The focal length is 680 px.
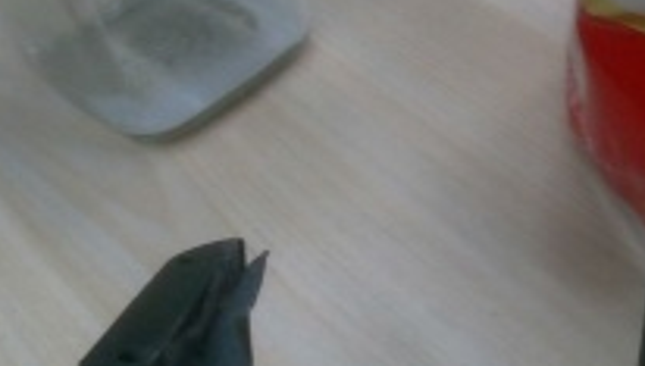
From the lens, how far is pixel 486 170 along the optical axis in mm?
185

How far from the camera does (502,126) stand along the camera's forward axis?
0.20 metres

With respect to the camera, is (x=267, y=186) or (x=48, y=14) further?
(x=48, y=14)

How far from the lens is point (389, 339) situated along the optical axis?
0.512 ft

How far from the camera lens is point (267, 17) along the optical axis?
224mm

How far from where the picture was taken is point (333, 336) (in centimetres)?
15.8

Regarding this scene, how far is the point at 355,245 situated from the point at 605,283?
6.3cm

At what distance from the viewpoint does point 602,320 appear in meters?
0.15

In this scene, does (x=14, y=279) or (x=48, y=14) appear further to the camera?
(x=48, y=14)

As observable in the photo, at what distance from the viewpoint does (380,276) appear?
0.17m

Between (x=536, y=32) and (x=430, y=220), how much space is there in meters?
0.08

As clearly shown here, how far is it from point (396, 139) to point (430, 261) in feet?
0.14

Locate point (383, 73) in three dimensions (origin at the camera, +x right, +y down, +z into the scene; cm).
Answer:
(1.9, -3.4, 21.3)

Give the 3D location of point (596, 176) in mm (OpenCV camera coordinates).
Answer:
(75, -2, 180)

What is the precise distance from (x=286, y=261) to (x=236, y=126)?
51 millimetres

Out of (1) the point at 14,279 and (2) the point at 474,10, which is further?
(2) the point at 474,10

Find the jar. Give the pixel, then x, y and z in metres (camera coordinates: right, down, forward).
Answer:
(161, 4), at (-0.053, -0.059, 0.237)

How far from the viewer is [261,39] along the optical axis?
0.721ft
